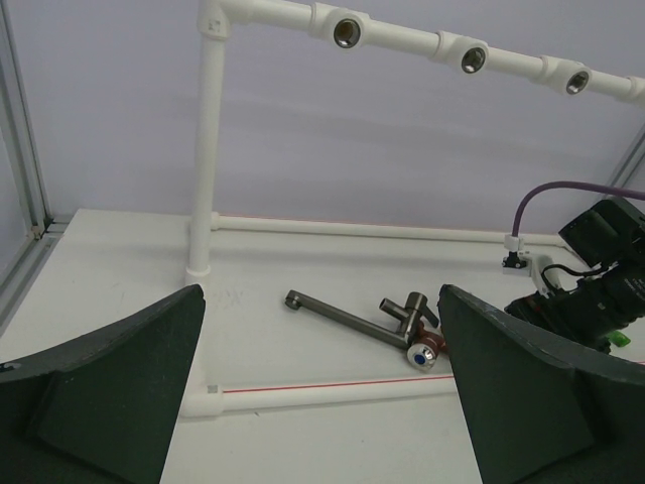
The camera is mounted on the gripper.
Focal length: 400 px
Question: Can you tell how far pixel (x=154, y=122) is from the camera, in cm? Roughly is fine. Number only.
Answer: 65

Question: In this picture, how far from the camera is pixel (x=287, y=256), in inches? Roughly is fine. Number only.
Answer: 28

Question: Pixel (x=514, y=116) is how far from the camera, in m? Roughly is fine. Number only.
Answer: 0.78

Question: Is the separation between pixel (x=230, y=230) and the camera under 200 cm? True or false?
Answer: True

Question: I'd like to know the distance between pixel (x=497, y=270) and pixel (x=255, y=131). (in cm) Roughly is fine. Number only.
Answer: 55

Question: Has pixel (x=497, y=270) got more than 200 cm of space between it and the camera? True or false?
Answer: False

